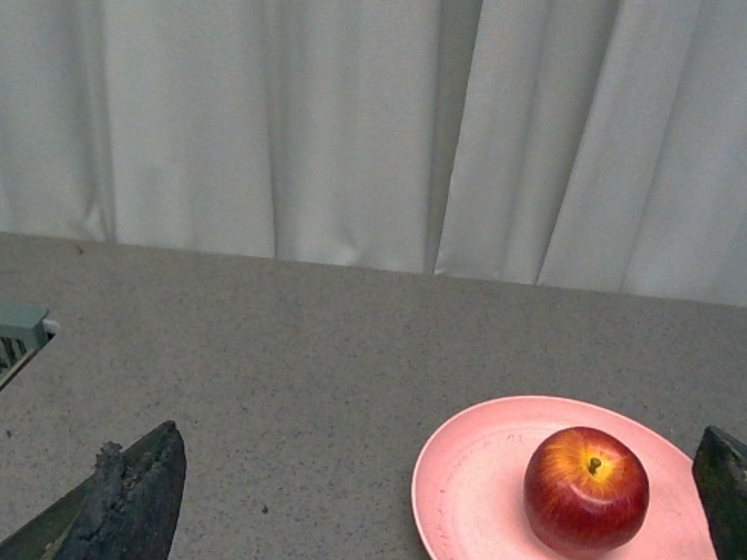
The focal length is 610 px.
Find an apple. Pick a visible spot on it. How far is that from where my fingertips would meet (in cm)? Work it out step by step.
Where the fingertips would meet: at (439, 444), depth: about 10.2 cm
Apple: at (585, 488), depth: about 38.3 cm
Forward = object depth - fingertip depth = 38.3 - 10.2 = 28.1 cm
Right of the fingertips: about 12.0 cm
Down from the fingertips: about 7.9 cm
Distance = sqrt(forward^2 + right^2 + down^2) = sqrt(28.1^2 + 12.0^2 + 7.9^2) = 31.6 cm
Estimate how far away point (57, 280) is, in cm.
69.9
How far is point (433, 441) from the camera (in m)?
0.468
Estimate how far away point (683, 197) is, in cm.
67.5
